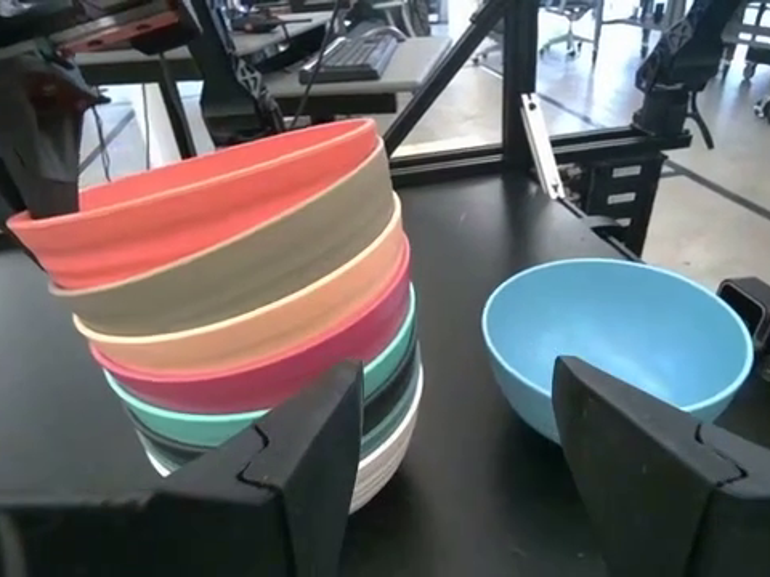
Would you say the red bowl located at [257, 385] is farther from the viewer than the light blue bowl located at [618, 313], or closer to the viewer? closer
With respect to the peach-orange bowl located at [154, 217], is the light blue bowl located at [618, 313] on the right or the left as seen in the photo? right
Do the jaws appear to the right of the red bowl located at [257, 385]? yes
